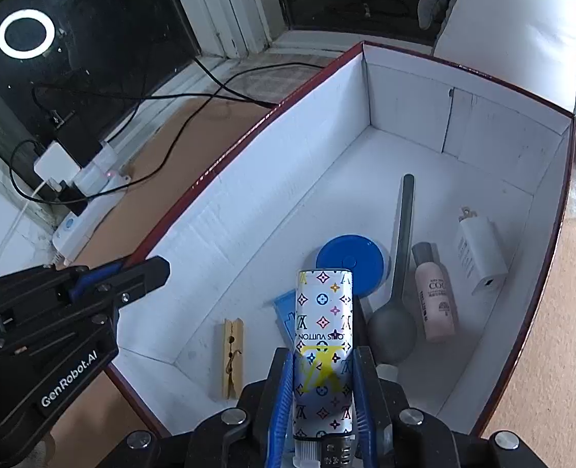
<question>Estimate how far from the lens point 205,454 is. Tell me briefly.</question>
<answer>2.3 inches or so.</answer>
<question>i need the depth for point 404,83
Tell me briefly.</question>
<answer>Its depth is about 9.6 inches.</answer>
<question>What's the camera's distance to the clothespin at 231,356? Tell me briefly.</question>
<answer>8.2 inches or so.</answer>
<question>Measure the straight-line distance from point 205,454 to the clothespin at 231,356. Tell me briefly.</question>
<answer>I'd say 6.1 inches.</answer>
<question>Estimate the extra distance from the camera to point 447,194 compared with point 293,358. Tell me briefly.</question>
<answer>5.4 inches farther.</answer>
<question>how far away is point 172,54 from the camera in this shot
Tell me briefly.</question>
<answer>Depth: 17.7 inches.</answer>
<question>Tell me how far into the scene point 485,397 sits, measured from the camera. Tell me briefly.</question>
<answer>Roughly 3.5 inches.</answer>
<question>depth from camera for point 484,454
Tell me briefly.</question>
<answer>It's roughly 2.1 inches from the lens.</answer>
